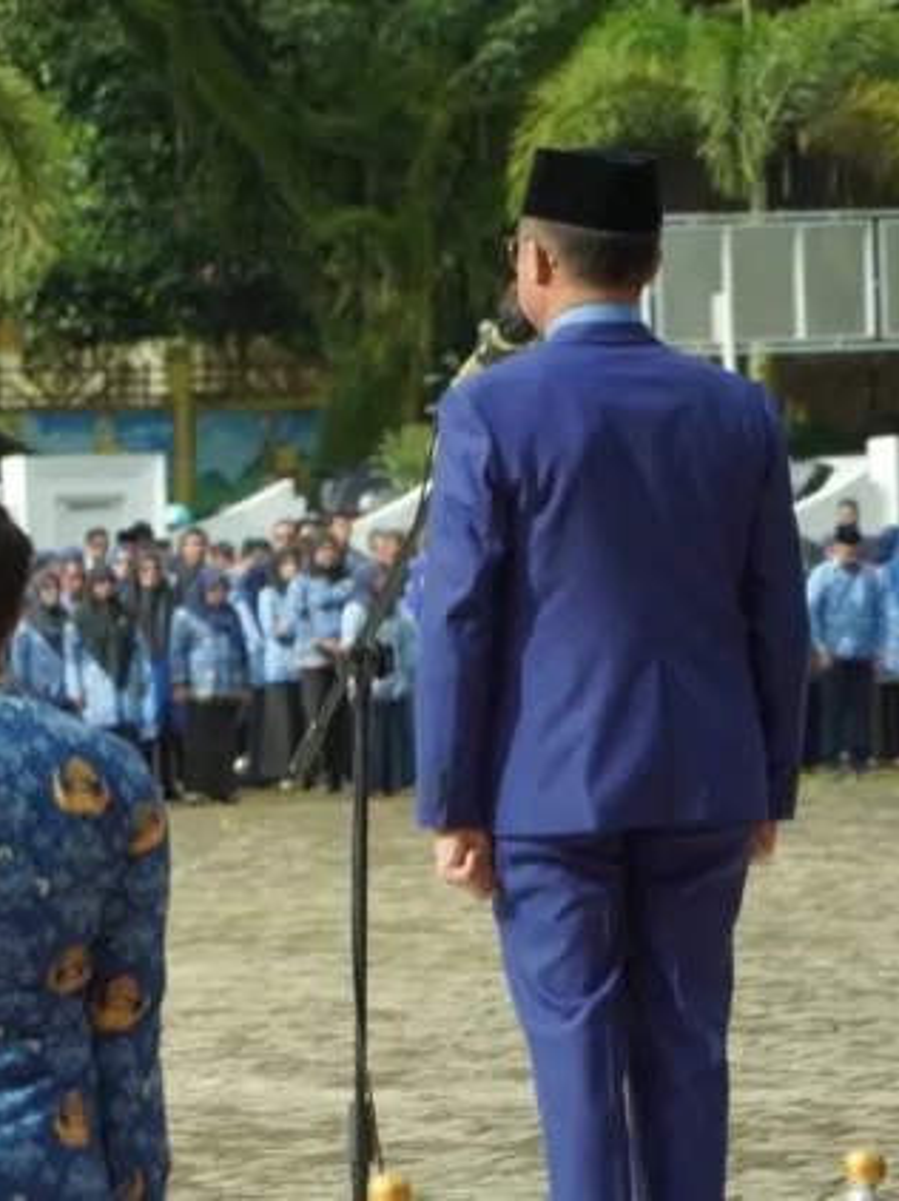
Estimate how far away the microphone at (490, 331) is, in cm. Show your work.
Opposite edges: (518, 301), (451, 382)
Actual size parallel to the image plane ≈ 18.9 cm
Size in pixels = √((518 - 451)² + (382 - 301)²) = 105 px
Focal length ≈ 4400 px
Depth = focal length · actual size / size in pixels = 4400 · 18.9 / 105 = 792.0 cm
